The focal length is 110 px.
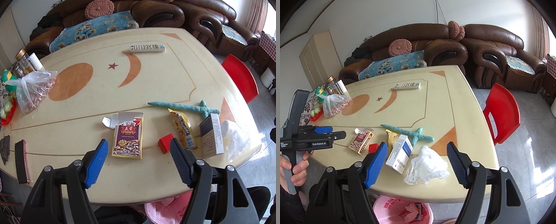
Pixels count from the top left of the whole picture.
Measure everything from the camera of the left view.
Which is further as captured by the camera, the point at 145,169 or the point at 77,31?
the point at 77,31

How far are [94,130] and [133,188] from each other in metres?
0.164

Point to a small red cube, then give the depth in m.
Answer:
(165, 145), 0.206 m

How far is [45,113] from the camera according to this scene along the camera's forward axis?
29.6 cm

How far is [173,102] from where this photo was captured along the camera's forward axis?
28.7 centimetres

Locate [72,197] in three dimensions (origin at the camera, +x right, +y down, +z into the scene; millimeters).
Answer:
(-38, 49, 42)

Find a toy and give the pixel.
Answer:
(9, 81)

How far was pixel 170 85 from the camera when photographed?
1.035 feet

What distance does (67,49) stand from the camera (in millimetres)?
508

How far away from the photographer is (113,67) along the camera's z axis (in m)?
0.369

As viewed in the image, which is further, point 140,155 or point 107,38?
point 107,38

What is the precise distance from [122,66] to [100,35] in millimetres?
396

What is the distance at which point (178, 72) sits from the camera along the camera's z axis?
13.43 inches

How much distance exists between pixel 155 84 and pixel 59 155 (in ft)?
1.103

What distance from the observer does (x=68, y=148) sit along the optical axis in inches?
9.41

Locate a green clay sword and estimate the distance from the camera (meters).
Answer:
(183, 106), 0.265 meters

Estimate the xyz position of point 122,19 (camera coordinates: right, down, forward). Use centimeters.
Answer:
(-15.4, -89.7, 80.8)

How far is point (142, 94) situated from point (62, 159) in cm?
28.1

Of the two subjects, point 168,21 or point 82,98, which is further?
point 168,21

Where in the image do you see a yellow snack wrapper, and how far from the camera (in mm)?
(183,130), 222 mm

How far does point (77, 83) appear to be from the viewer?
345 millimetres

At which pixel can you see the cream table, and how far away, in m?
(158, 77), 0.333 m

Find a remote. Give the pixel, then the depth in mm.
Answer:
[147, 48], 390 mm
